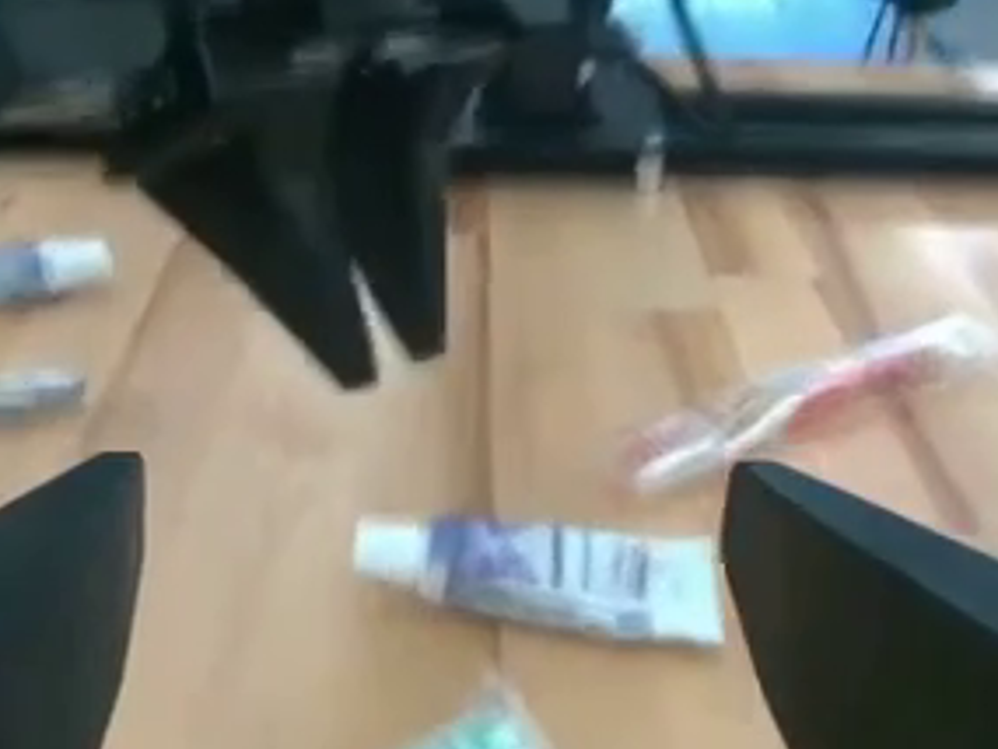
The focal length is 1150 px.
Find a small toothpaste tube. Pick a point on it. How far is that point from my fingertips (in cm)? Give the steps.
Where the fingertips would meet: pixel (460, 498), depth ≈ 10.9 cm
Small toothpaste tube: pixel (607, 582), depth ≈ 30.9 cm
Ahead = object depth − fingertip depth = 30.9 − 10.9 = 20.0 cm
Right of the fingertips ≈ 5.9 cm
Down from the fingertips ≈ 5.7 cm
Total distance = √(ahead² + right² + down²) = √(20.0² + 5.9² + 5.7²) = 21.6 cm
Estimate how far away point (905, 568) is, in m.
0.079
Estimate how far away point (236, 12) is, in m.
0.247
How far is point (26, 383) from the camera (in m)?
0.396
